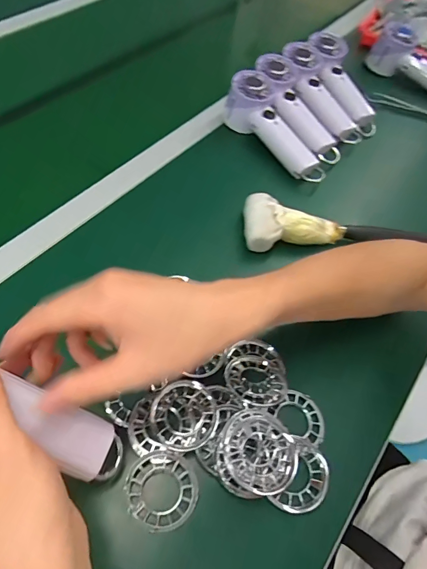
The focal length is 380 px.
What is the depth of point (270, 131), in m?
0.519
